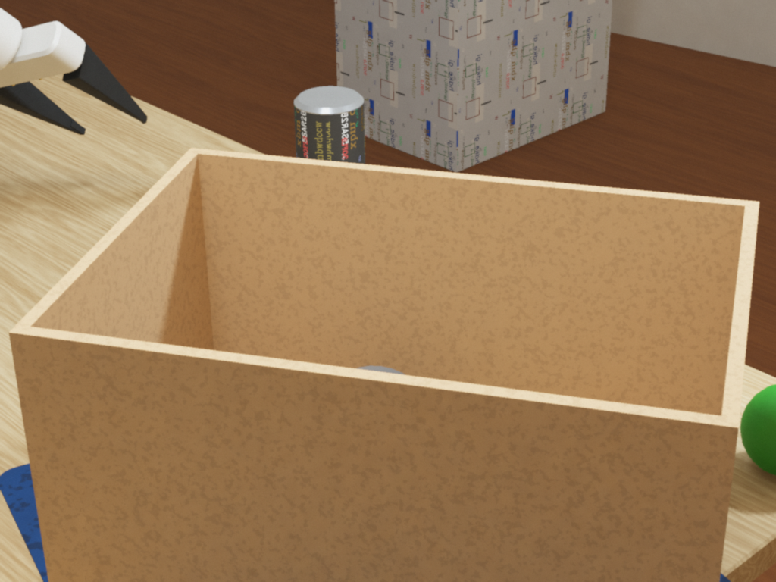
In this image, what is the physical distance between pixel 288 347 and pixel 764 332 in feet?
5.504

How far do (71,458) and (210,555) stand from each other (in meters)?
0.094

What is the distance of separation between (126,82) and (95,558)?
3005 millimetres

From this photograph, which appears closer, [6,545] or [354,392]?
[354,392]

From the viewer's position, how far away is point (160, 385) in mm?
754

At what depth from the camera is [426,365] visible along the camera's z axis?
1008mm

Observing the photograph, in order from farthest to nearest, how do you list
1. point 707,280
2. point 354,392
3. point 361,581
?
point 707,280 > point 361,581 > point 354,392

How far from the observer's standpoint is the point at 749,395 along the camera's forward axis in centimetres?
111.0

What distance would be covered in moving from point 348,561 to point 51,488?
0.574 ft

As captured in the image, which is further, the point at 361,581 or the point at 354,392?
the point at 361,581

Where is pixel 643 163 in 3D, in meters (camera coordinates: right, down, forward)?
(0.571, -0.285, 3.203)

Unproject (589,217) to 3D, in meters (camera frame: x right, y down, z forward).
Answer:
(0.129, -0.047, 0.923)

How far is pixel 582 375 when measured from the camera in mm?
979

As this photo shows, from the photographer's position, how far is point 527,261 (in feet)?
3.114

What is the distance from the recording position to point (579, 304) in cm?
95.4

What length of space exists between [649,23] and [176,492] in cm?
335.6

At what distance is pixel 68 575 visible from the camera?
0.838m

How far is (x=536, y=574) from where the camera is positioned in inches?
29.45

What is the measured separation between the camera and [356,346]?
1.016 m

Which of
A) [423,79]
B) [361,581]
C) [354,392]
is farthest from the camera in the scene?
[423,79]

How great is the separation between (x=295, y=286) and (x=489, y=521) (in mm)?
315

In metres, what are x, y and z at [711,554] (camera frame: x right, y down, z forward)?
(0.161, 0.131, 0.714)
